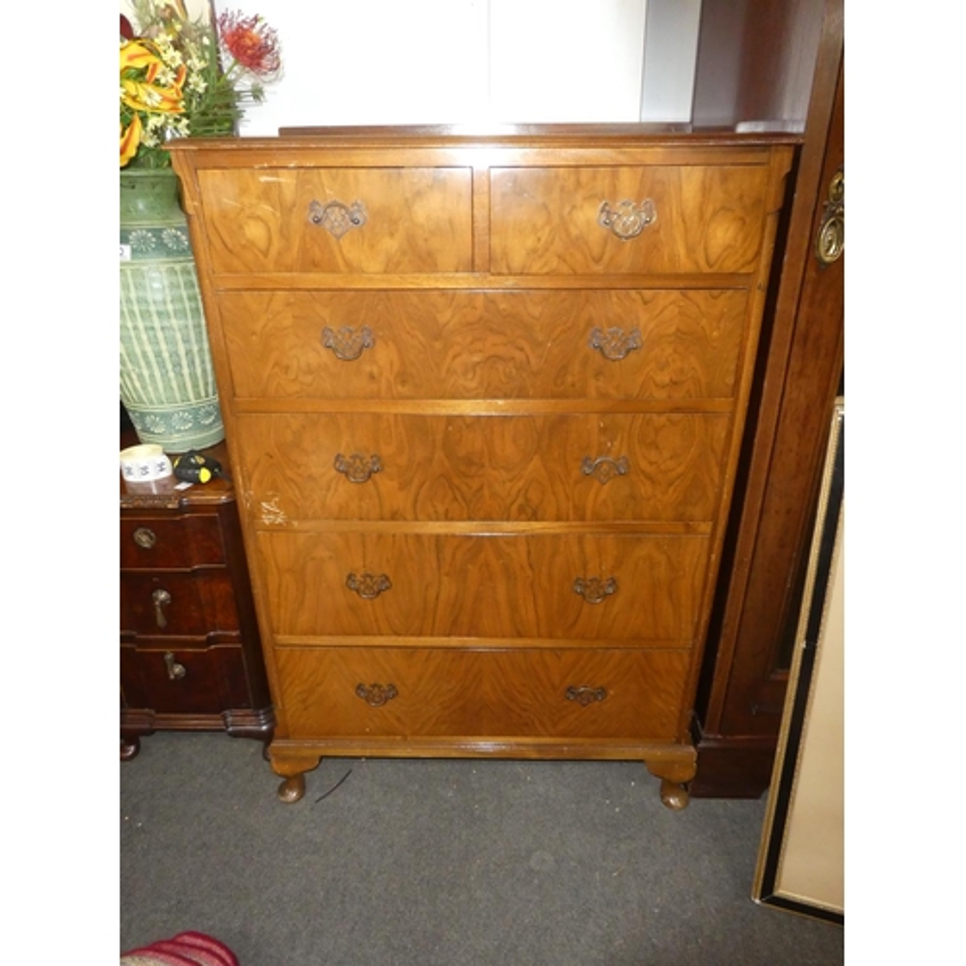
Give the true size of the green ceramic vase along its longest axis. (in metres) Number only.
0.43
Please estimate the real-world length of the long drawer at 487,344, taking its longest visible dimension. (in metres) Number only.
0.69
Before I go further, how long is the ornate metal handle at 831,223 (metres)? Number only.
0.13
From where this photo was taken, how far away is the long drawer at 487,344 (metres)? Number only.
1.21
